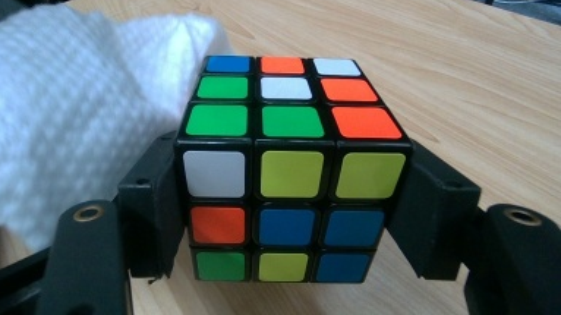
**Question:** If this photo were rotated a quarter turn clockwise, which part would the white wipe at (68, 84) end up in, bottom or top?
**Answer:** top

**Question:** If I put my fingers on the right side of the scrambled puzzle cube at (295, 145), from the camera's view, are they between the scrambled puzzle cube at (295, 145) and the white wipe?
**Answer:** no

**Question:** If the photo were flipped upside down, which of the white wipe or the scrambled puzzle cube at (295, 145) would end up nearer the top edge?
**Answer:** the scrambled puzzle cube

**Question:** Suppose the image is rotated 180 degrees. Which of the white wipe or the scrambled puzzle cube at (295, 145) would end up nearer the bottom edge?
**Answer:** the white wipe

